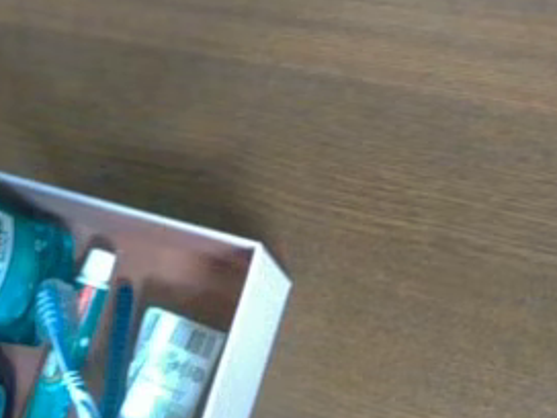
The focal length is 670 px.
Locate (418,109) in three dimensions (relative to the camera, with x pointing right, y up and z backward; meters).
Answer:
(0.093, 0.065, -0.436)

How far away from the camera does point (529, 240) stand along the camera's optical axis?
39.7cm

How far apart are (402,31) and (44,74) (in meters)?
0.264

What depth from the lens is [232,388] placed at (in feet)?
1.123

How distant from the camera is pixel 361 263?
0.411 metres

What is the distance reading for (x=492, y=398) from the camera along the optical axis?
1.225 feet

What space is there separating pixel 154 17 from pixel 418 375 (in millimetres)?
316

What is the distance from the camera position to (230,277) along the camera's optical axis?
420 mm

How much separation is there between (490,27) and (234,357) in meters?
0.281

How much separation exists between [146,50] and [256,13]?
0.280ft

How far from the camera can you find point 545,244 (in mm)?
395

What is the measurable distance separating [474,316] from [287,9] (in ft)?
0.821

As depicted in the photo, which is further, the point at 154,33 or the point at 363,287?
the point at 154,33

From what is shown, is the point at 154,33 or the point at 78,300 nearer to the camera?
the point at 78,300

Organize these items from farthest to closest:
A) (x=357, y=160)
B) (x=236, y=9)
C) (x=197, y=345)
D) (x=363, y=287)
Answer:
(x=236, y=9)
(x=357, y=160)
(x=363, y=287)
(x=197, y=345)

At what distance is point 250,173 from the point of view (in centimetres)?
44.3

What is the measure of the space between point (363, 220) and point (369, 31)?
0.137 metres

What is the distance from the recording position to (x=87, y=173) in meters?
0.464

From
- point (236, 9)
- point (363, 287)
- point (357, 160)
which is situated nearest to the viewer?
point (363, 287)

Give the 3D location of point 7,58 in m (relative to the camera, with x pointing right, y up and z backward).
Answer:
(-0.206, 0.115, -0.508)

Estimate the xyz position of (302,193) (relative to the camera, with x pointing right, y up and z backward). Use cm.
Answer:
(1.6, 1.0, -43.2)

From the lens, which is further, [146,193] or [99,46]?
[99,46]

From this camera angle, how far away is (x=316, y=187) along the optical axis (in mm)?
432
